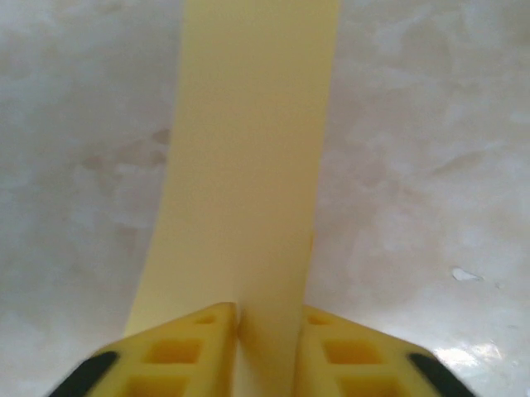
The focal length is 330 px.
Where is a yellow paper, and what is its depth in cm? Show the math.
Pixel: (233, 236)
Edge pixels: (166, 181), (314, 201)
Span in the image = √((314 − 166)² + (201 − 181)²) = 149 px
True span ≈ 6.7 cm
Distance from the camera = focal length × true span ÷ span in the image = 330 × 6.7 ÷ 149 = 14.8 cm
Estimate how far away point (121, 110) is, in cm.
15.4
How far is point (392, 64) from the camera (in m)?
0.142
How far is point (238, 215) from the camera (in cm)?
14.5
